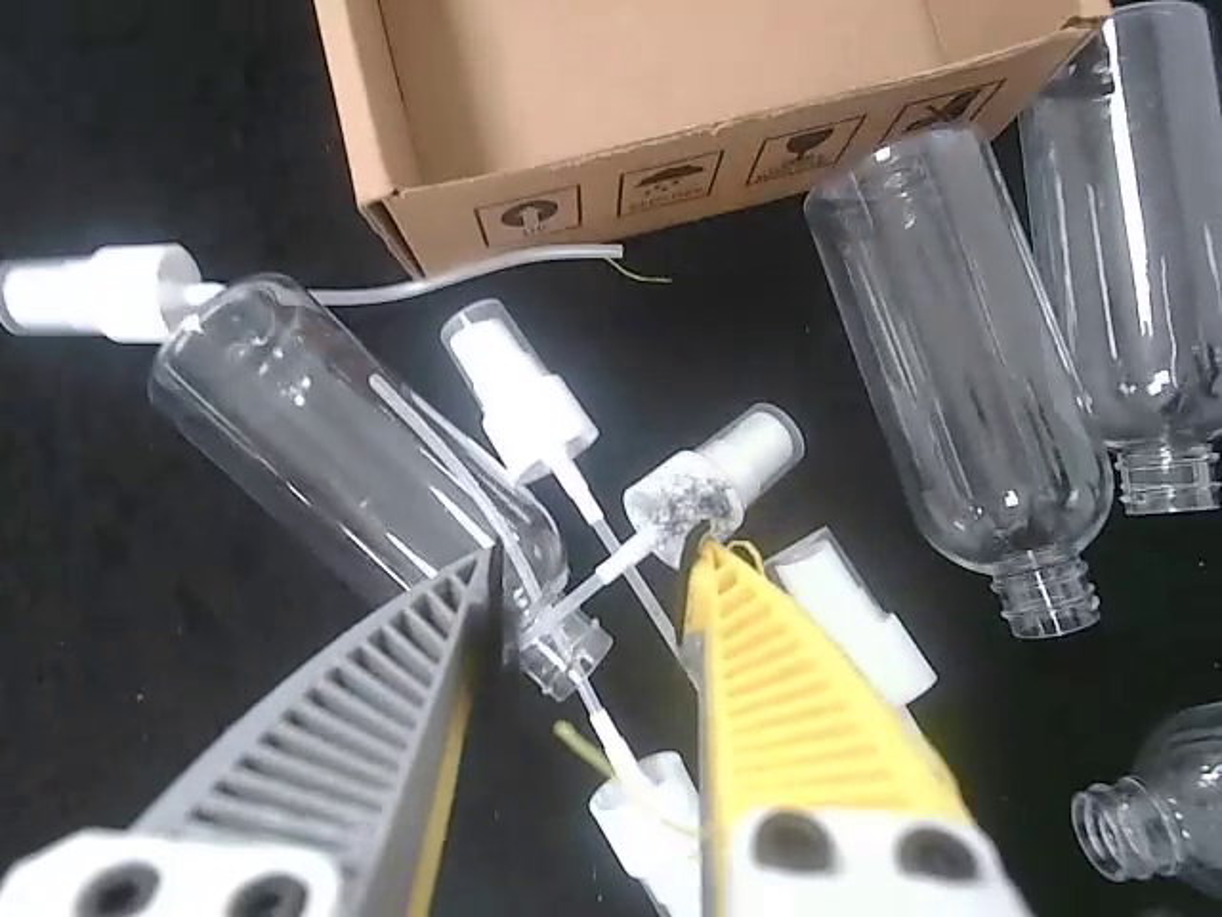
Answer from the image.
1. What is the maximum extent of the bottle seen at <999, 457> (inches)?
I'd put the bottle seen at <999, 457> at 5 inches.
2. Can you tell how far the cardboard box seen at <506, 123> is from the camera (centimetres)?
The depth is 25 centimetres.
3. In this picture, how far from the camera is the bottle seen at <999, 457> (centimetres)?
I'd estimate 19 centimetres.
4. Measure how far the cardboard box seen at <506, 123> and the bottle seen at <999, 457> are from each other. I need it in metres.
Approximately 0.16 metres.
